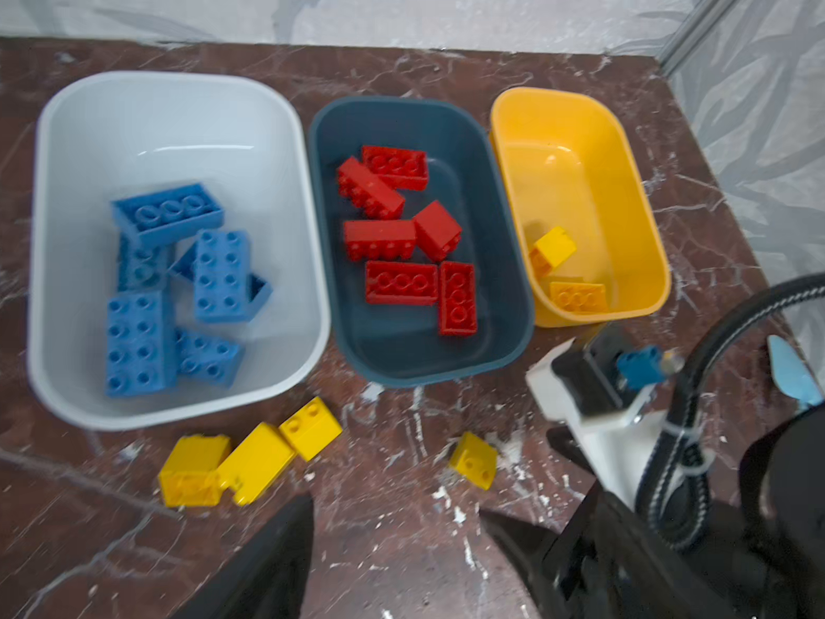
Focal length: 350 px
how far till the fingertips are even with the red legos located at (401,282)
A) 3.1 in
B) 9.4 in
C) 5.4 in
B
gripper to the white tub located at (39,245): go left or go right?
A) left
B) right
A
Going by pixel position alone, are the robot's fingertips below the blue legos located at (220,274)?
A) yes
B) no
A
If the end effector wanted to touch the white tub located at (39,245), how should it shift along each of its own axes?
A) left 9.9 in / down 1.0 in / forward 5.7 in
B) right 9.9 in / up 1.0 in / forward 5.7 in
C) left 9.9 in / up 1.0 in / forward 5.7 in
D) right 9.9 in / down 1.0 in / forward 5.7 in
C
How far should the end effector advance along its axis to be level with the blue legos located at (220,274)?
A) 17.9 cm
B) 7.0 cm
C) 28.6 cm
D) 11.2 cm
A
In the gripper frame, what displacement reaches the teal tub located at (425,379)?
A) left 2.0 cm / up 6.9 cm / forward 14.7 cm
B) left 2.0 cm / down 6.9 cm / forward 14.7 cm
B
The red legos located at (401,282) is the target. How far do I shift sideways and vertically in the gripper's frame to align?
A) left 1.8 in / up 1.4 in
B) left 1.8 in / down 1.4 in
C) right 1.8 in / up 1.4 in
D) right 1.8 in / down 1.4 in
B
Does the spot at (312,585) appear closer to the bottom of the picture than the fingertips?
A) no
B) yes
B
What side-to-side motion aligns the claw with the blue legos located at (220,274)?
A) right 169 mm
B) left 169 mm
B
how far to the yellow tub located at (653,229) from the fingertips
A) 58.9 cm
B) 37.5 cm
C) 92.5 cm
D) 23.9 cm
B
